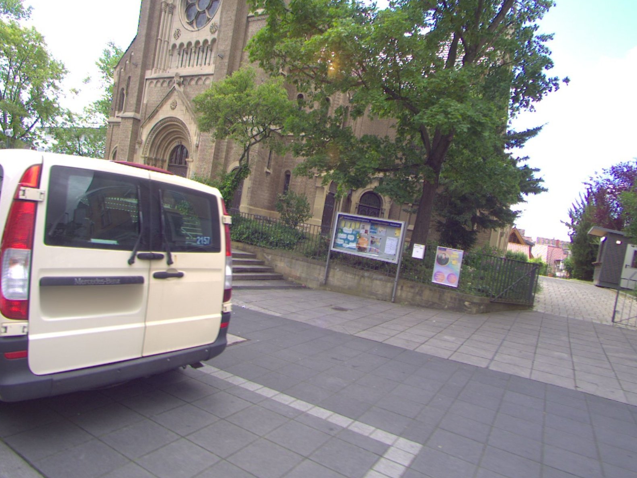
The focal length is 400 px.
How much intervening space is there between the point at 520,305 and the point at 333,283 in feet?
16.0

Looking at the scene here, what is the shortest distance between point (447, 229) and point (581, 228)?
24.3 metres

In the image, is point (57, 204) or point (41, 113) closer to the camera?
point (57, 204)

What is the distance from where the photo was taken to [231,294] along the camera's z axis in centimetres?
352

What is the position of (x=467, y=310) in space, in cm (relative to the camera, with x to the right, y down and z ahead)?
(353, 164, 941)

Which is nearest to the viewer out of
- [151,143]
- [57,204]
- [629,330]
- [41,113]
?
[57,204]

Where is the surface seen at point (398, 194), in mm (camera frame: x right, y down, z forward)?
(2028, -1072, 10115)

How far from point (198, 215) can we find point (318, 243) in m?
8.96

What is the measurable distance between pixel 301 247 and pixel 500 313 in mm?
6211

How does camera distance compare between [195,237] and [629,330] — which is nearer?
[195,237]

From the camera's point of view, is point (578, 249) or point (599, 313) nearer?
point (599, 313)

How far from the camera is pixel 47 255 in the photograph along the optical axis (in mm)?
2378

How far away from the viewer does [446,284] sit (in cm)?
977

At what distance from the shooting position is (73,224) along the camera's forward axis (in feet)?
8.48

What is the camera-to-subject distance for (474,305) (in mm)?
9349

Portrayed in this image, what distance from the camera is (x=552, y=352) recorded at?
6.63m

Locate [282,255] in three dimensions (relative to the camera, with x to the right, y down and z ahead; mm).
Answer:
(-1104, 491, 12251)

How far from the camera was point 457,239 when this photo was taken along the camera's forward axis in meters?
22.8

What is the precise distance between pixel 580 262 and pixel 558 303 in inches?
1396

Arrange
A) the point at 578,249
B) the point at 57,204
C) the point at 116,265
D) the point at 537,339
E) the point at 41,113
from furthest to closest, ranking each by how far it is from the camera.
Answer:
the point at 578,249 > the point at 41,113 > the point at 537,339 > the point at 116,265 > the point at 57,204

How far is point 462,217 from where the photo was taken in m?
20.3

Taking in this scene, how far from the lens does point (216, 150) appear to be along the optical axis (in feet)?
64.0

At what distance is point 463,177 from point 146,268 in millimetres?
11425
